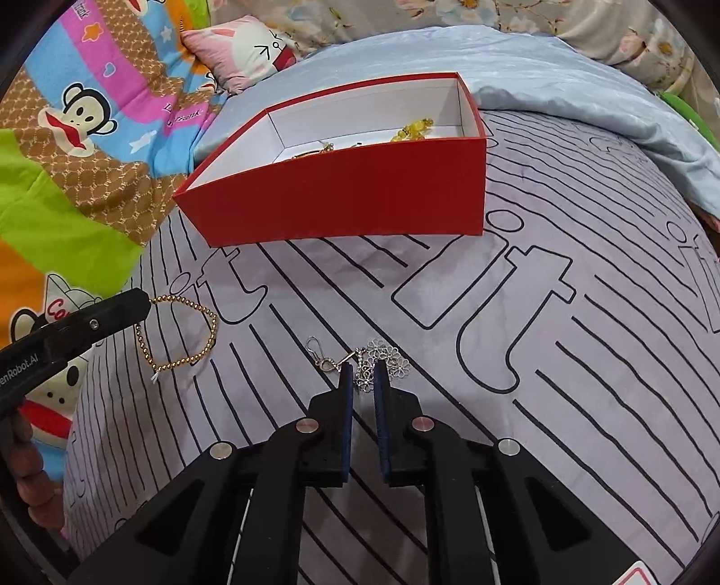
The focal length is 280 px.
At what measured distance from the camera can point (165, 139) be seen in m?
0.39

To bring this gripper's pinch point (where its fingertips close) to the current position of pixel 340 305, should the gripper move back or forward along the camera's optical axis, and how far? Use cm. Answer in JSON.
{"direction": "forward", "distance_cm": 2.8}

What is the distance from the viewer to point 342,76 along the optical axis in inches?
14.72

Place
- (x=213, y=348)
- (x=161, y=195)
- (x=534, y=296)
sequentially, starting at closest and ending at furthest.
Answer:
(x=534, y=296) → (x=213, y=348) → (x=161, y=195)

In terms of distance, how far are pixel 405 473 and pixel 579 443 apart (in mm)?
91

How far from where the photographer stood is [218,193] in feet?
0.55

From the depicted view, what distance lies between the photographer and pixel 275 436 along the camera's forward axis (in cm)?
7.1

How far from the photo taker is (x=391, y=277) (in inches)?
6.21

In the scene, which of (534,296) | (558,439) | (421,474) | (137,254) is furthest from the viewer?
(137,254)

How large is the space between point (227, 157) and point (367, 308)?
0.22 metres

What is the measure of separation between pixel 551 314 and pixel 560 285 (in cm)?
2.1

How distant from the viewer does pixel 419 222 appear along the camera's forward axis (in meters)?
0.16

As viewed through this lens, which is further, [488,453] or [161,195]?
[161,195]

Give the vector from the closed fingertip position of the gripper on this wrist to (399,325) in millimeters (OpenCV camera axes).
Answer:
(18, -25, 12)

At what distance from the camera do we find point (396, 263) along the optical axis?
0.531 feet

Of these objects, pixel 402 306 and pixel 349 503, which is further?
pixel 402 306

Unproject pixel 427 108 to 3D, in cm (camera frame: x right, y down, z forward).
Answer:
(7.0, -20.5, 23.6)

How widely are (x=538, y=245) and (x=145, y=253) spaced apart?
409 mm

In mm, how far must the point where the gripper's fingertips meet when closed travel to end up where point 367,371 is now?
5

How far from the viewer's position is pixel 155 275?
0.775 feet

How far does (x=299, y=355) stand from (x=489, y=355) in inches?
3.88

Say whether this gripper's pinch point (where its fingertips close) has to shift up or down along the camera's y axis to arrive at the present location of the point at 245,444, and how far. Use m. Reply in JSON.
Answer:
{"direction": "down", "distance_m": 0.040}

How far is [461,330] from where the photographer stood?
131 mm

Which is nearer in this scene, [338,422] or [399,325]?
[338,422]

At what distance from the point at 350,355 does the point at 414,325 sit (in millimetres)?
36

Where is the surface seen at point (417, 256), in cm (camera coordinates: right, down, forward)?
(3.3, -2.7, 16.0)

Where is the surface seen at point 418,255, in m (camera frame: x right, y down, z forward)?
(0.034, -0.028, 0.160)
